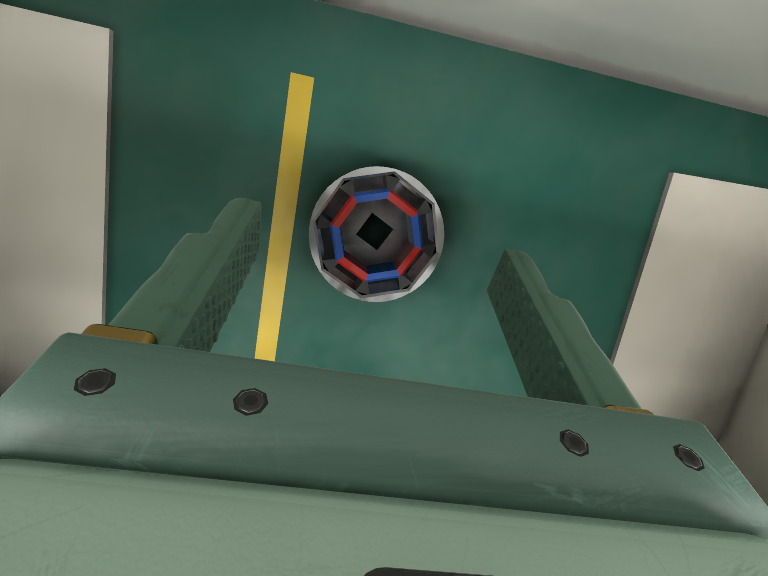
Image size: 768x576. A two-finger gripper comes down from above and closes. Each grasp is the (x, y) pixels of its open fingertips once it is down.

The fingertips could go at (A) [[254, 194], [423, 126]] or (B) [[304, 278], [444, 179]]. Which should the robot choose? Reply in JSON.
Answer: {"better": "B", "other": "slips"}

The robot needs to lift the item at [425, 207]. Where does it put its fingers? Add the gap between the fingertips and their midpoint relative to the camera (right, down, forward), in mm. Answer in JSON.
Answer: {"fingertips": [[298, 270], [452, 191]], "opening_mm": 81, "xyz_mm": [-4, -26, 190]}

